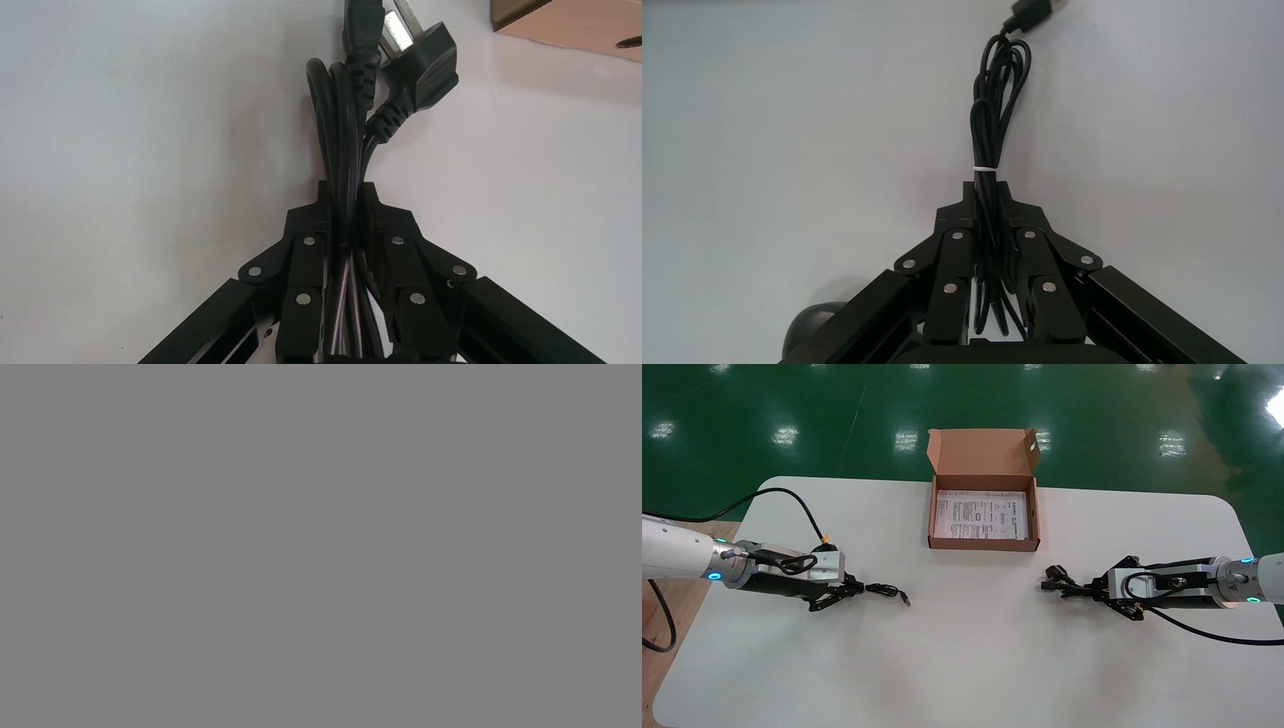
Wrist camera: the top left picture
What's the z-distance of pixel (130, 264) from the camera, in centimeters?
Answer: Roughly 15.6 cm.
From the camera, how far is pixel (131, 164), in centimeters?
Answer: Close to 15.7 cm.
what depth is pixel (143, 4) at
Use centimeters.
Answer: Pixel (143, 4) sits about 16.0 cm away.
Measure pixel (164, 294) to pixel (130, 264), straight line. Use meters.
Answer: Just about 0.020 m.
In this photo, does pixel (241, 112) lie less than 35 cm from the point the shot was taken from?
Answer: Yes.
